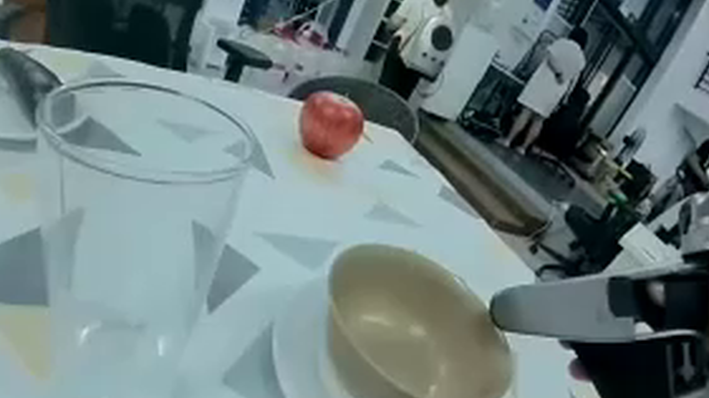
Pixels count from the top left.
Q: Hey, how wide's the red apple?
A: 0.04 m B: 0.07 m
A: B: 0.07 m
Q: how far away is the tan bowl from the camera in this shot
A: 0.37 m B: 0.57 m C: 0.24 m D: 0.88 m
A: C: 0.24 m
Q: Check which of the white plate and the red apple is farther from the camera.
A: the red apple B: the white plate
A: A: the red apple
